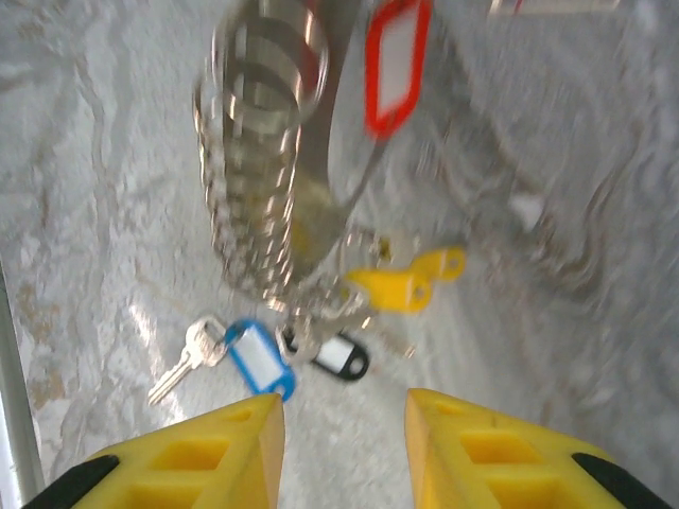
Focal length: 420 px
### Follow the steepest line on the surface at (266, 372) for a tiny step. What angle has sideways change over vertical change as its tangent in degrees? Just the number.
86

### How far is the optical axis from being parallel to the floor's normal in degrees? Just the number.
20

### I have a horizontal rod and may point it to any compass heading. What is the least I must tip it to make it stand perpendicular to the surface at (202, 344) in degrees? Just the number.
86

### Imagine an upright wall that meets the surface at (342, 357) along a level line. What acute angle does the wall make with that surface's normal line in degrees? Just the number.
0

